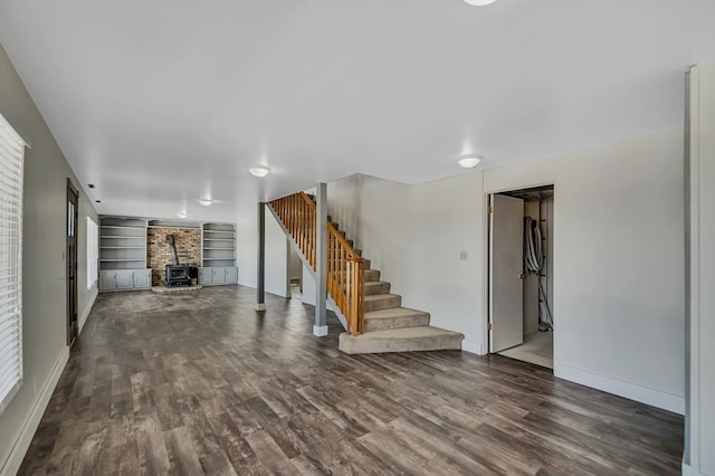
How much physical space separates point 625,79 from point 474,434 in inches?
98.0

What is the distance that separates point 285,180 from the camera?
4.79 metres

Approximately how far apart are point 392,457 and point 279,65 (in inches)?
96.1

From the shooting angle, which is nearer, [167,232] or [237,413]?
[237,413]

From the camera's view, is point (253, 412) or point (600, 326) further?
point (600, 326)

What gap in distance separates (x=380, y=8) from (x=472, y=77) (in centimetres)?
78

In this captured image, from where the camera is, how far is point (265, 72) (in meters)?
1.84

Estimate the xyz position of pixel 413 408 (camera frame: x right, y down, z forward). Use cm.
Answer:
(47, 142, 272)

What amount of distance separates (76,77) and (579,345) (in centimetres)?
455

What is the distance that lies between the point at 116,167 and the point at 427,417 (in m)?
4.47

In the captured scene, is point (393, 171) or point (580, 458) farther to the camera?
point (393, 171)

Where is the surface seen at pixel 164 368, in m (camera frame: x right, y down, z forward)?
(-2.13, 1.44, 3.61)

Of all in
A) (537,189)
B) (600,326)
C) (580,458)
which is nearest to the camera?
(580,458)

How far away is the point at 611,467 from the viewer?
6.56ft

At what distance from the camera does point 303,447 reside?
218 cm

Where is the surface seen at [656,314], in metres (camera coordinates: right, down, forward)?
(2.55, 0.65, 2.78)

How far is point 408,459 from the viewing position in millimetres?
2051

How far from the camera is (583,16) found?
4.58 feet

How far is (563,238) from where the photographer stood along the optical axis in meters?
3.37

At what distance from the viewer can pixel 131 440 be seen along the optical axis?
7.34 ft

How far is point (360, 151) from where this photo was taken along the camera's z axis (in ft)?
10.9

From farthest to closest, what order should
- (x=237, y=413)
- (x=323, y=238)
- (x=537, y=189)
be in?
1. (x=323, y=238)
2. (x=537, y=189)
3. (x=237, y=413)

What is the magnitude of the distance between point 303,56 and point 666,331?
3.50 meters
